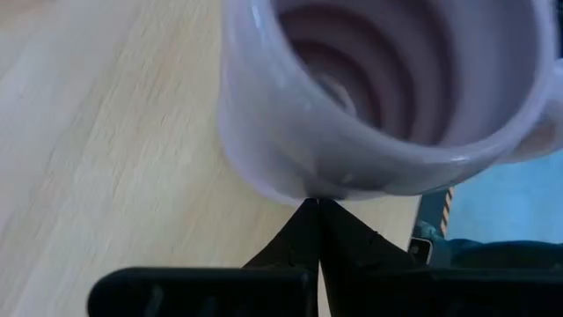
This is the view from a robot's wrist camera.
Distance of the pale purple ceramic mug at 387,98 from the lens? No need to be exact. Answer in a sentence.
From the lens, the pale purple ceramic mug at 387,98 is about 13 cm away.

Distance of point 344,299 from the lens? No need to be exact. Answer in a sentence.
From the lens, point 344,299 is about 7 cm away.

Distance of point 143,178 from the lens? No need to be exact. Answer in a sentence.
From the lens, point 143,178 is about 14 cm away.

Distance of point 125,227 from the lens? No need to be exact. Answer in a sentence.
From the lens, point 125,227 is about 13 cm away.

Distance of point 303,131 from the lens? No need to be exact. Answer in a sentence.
From the lens, point 303,131 is about 7 cm away.

